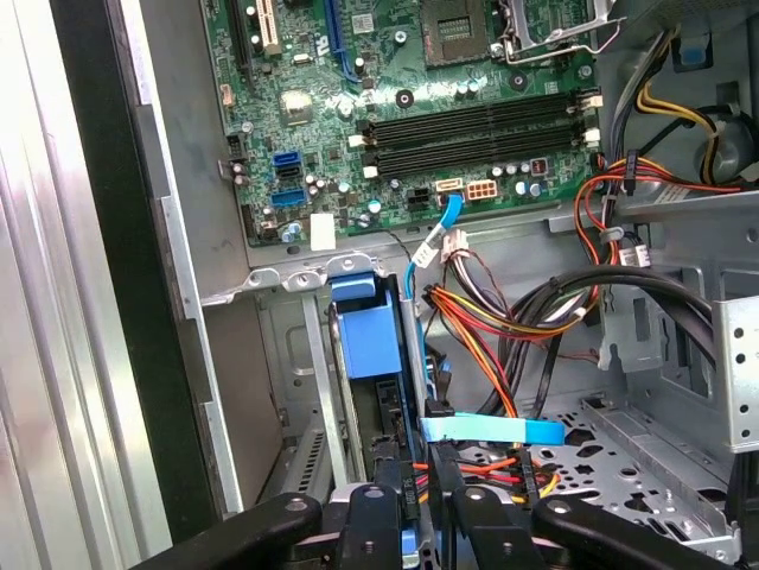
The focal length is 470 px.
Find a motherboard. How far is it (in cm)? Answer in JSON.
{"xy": [368, 109], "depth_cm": 31.7}
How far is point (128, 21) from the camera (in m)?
0.16
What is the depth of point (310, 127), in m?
0.32
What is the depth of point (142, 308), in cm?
16.9
